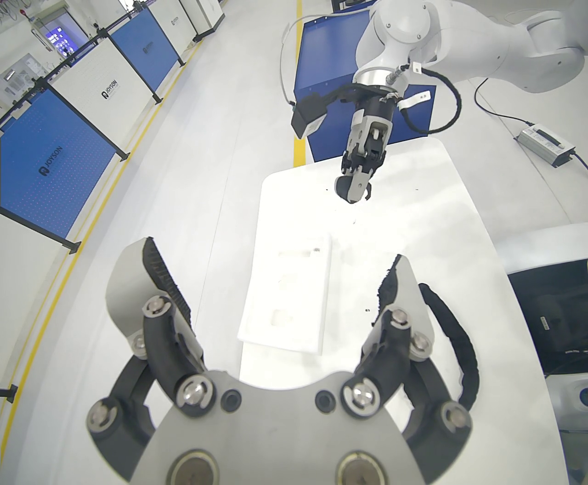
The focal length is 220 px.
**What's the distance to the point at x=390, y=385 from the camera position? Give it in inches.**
2.6

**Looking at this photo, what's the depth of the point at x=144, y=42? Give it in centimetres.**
333.1

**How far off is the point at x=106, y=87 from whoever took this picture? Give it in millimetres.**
2791

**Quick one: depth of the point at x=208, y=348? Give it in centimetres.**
122.2

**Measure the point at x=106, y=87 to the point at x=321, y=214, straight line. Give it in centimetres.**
389.2

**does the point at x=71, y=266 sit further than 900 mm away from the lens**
yes

